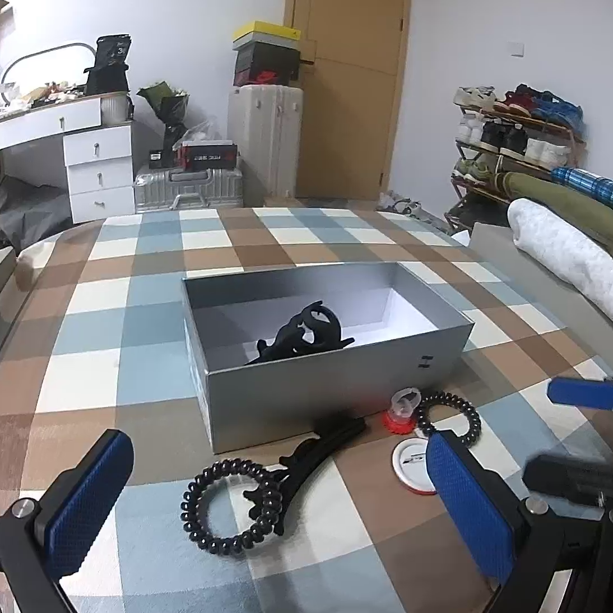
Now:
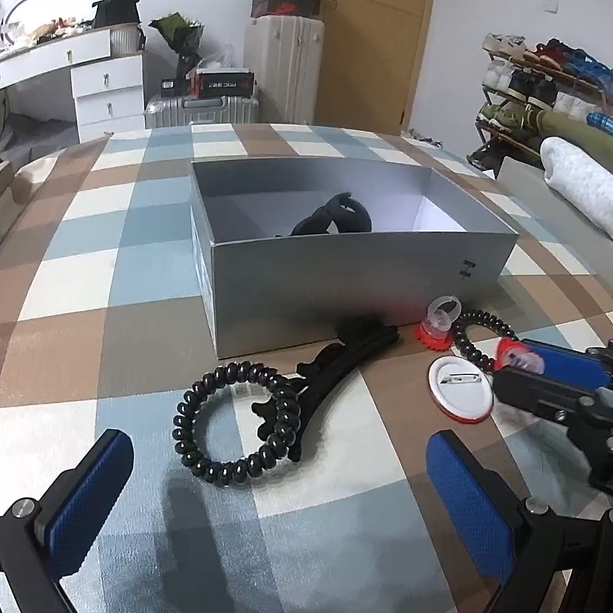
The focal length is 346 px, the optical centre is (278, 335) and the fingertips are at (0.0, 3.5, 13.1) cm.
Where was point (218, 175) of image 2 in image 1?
[207, 289]
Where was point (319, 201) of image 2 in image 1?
[295, 309]
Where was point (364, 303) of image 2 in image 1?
[335, 401]
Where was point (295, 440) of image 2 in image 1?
[278, 519]
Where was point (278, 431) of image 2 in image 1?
[264, 514]
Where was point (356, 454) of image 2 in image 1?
[330, 527]
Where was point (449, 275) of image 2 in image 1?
[410, 369]
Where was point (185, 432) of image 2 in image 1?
[190, 515]
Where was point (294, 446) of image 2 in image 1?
[278, 524]
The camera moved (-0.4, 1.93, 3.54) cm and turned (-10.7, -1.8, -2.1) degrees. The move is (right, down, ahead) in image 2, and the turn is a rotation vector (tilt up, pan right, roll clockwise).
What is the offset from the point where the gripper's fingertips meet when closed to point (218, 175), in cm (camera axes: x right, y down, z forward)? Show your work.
In image 1: (207, 289)
Lens distortion: too large to triangulate
Depth by eye: about 18.7 cm
Right of the camera: about -3.6 cm
Down from the camera: about -9.5 cm
From the fingertips = (right, down, depth) - fingertips = (-3.6, -9.5, 18.7) - (0.0, 3.5, 13.1) = (-3.6, -13.0, 5.6) cm
Would closing now pinch that exact spot? no
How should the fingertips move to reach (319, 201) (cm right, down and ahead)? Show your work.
In image 1: (295, 309)
Lens distortion: too large to triangulate
Depth by eye: about 22.3 cm
Right of the camera: about 2.8 cm
Down from the camera: about -9.2 cm
From the fingertips = (right, down, depth) - fingertips = (2.8, -9.2, 22.3) - (0.0, 3.5, 13.1) = (2.8, -12.7, 9.2) cm
Would closing now pinch that exact spot? no
